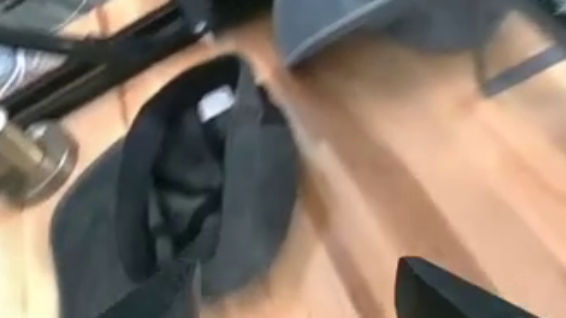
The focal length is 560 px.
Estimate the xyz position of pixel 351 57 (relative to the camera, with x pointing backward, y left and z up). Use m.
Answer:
(-0.540, -0.065, 0.096)

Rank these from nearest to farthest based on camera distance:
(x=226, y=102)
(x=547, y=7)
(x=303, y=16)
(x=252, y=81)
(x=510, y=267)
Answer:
1. (x=547, y=7)
2. (x=510, y=267)
3. (x=252, y=81)
4. (x=226, y=102)
5. (x=303, y=16)

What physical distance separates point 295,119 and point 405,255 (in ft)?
0.569

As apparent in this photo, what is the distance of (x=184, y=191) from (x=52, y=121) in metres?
0.243

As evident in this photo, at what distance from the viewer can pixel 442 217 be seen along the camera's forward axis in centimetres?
41.1

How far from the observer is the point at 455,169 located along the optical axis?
431 mm

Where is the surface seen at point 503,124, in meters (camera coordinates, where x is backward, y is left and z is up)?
(-0.441, -0.170, 0.026)

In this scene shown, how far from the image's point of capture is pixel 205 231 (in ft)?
1.517

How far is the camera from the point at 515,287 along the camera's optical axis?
0.365m

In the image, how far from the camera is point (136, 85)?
63.0 cm

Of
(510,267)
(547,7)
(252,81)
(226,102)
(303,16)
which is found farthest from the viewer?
(303,16)

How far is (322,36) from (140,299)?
0.425 m

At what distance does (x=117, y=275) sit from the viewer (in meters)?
0.451

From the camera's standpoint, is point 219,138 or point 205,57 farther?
point 205,57

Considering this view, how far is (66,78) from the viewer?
2.170ft

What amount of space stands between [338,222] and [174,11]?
362 millimetres

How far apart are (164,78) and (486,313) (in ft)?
1.884

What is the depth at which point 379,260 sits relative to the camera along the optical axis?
406mm

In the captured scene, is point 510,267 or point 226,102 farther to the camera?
point 226,102

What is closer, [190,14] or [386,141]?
[386,141]

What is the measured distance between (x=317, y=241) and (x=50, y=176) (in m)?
0.308

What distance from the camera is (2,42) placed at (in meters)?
0.556

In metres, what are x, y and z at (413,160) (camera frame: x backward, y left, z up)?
(-0.447, -0.103, -0.002)
